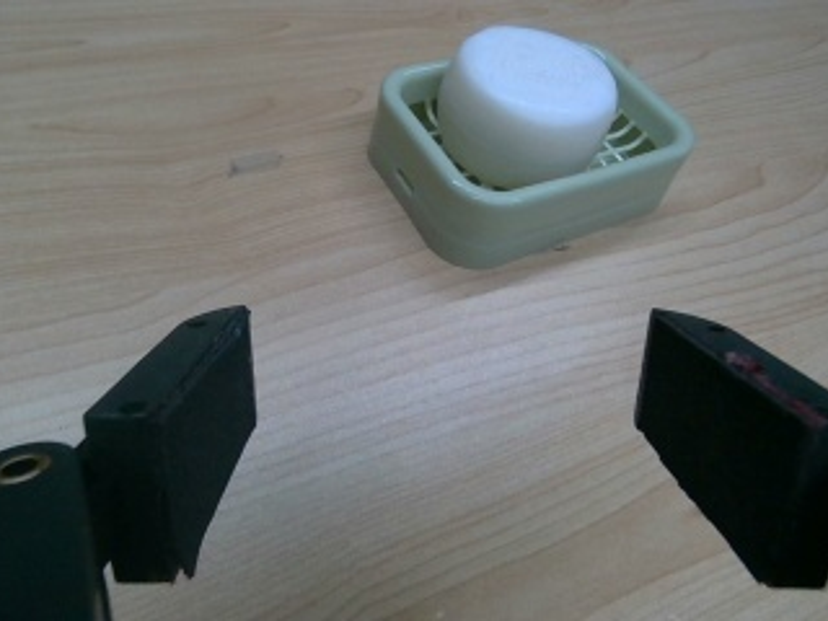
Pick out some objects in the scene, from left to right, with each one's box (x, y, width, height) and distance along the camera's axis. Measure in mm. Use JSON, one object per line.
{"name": "green soap dish", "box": [367, 47, 326, 222], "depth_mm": 202}
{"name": "white soap bar", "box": [437, 26, 181, 163], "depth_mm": 197}

